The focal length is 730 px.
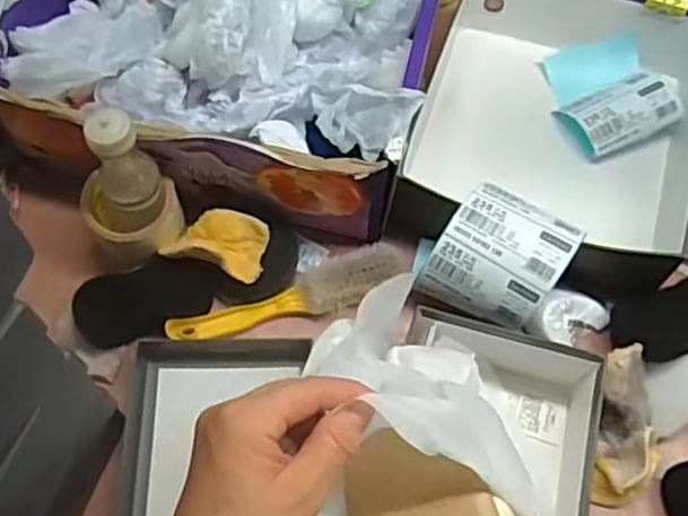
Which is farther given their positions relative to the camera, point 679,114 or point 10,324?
point 679,114

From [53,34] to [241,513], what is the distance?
1.820ft

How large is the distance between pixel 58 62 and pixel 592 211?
558 mm

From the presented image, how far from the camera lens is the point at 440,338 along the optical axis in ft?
2.11

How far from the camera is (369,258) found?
0.71m

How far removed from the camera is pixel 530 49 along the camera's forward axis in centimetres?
85.0

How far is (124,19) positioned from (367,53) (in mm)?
253

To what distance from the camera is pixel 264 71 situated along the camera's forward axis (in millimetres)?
657

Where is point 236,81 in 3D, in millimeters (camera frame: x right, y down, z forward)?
(-99, -161, 655)

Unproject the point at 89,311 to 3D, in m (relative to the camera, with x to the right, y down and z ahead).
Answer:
(-0.240, 0.050, 0.668)

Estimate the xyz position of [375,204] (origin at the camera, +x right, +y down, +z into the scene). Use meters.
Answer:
(0.027, -0.050, 0.676)

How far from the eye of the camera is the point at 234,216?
67.3 cm

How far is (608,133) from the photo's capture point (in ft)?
2.52

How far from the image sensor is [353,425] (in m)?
0.35

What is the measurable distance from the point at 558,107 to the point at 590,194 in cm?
10.4

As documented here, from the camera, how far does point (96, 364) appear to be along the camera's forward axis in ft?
2.19

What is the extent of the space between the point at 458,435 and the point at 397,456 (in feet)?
0.26

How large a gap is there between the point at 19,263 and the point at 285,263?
34.4 cm

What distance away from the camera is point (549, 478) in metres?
0.64
